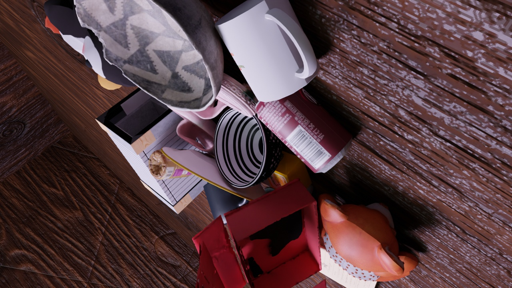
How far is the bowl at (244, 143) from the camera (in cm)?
56.1
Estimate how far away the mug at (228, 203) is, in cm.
79.1
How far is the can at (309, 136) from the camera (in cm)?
44.2
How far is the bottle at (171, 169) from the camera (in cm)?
77.7
